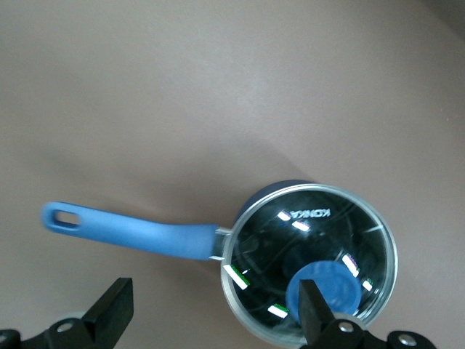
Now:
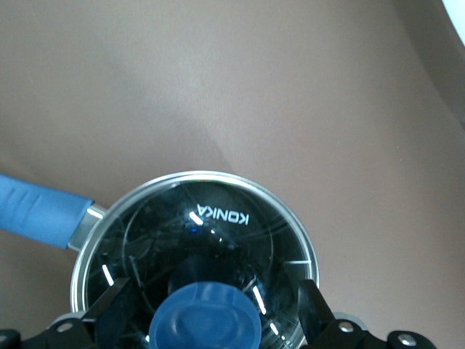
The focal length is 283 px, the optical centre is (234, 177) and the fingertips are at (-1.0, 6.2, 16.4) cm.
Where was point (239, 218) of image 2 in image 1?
[322, 213]
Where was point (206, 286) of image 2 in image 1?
[315, 265]
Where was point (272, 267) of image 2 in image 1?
[354, 239]
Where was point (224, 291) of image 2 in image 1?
[327, 265]
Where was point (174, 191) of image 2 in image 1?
[270, 206]
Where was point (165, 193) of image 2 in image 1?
[263, 206]
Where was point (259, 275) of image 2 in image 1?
[347, 249]
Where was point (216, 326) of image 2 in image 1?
[328, 288]
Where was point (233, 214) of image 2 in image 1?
[318, 211]
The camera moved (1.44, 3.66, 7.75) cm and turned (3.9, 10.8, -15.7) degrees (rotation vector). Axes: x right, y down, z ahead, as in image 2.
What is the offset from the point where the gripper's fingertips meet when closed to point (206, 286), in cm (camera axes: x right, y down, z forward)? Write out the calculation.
Same point in image 1: (315, 265)
Lens distortion: small
Corrected for the turn = (315, 265) rotated by (-3.9, -10.8, 15.7) degrees = (233, 295)
Disparity in x = 233 − 206 = 27 px
Pixels from centre = 233 − 234 = -1 px
Depth = (focal length × move right − pixels from centre × move ahead) ÷ disparity = (283 × 1.44 − (-1) × 7.75) ÷ 27 = (407.52 − (-7.75)) ÷ 27 = 415.27 ÷ 27 = 15.4 cm
Right of the camera = (x − centre x) × depth ÷ focal length = (206 − 234) × 15.4 ÷ 283 = -1.5 cm
Down from the camera = (y − centre y) × depth ÷ focal length = (286 − 177) × 15.4 ÷ 283 = 5.9 cm
From the fingertips = (right, down, depth) − fingertips = (-1.5, 5.9, 15.4) − (-1.0, 6.2, 16.4) = (-0.5, -0.3, -1.0) cm
Between the fingers? yes
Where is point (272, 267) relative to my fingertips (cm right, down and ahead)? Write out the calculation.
Same point in image 1: (354, 239)
Lens distortion: small, but the point shifts too little to triangulate reliably
Depth by eye ≈ 21.2 cm
Right of the camera = (x − centre x) × depth ÷ focal length = (272 − 234) × 21.2 ÷ 283 = 2.8 cm
Down from the camera = (y − centre y) × depth ÷ focal length = (267 − 177) × 21.2 ÷ 283 = 6.7 cm
From the fingertips = (right, down, depth) − fingertips = (2.8, 6.7, 21.2) − (-1.0, 6.2, 16.4) = (3.8, 0.5, 4.8) cm
Between the fingers? no
